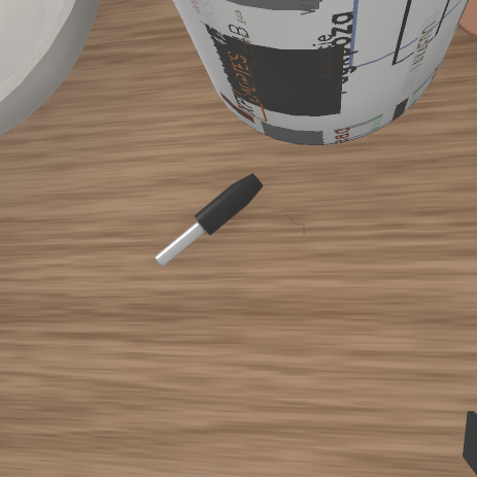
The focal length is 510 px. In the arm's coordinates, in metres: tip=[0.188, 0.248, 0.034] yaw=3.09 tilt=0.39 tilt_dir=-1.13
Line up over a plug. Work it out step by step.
Plug: at (214, 215)
Going straight down, the gripper lands at: (252, 401)
Error right in the image ~ -0.011 m
Error up in the image ~ 0.055 m
Image right, in the arm's axes = (cos(yaw), sin(yaw)) = (cos(3.09), sin(3.09)) = (-0.999, 0.052)
Image up, in the arm's axes = (-sin(yaw), cos(yaw)) = (-0.052, -0.999)
Move = error right * image right + error up * image up = -0.011 * (-0.999, 0.052) + 0.055 * (-0.052, -0.999) = (0.008, -0.056) m
Target = tip + move = (0.188, 0.248) + (0.008, -0.056) = (0.196, 0.192) m
Length of the move = sqrt(0.008**2 + (-0.056)**2) = 0.057 m
Lined up before the move (within 0.02 m)? 0.057 >= 0.02, so no
